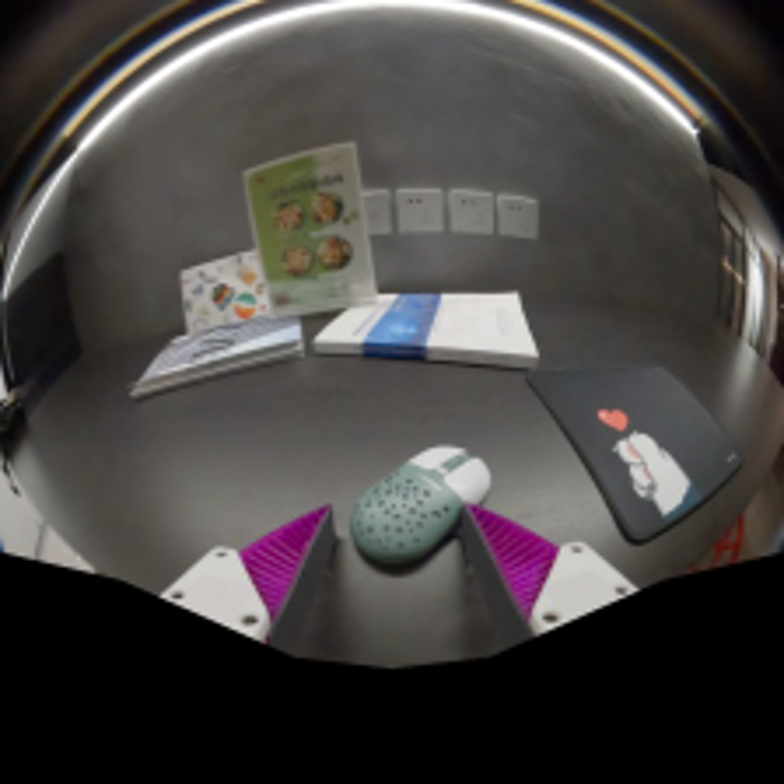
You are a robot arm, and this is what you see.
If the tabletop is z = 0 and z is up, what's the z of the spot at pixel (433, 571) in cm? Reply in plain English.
Measured up from the tabletop, the spot at pixel (433, 571) is at 0 centimetres.
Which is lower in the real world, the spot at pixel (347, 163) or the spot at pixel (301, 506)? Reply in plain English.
Of the spot at pixel (347, 163) and the spot at pixel (301, 506), the spot at pixel (301, 506) is lower.
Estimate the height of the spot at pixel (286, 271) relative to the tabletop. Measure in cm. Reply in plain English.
The spot at pixel (286, 271) is 10 centimetres above the tabletop.
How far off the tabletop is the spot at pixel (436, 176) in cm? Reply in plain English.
Measured up from the tabletop, the spot at pixel (436, 176) is at 27 centimetres.
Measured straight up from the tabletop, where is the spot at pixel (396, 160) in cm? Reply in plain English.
Measured up from the tabletop, the spot at pixel (396, 160) is at 30 centimetres.
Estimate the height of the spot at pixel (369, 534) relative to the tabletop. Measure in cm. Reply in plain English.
Relative to the tabletop, the height of the spot at pixel (369, 534) is 3 centimetres.
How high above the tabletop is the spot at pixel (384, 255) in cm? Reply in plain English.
The spot at pixel (384, 255) is 10 centimetres above the tabletop.
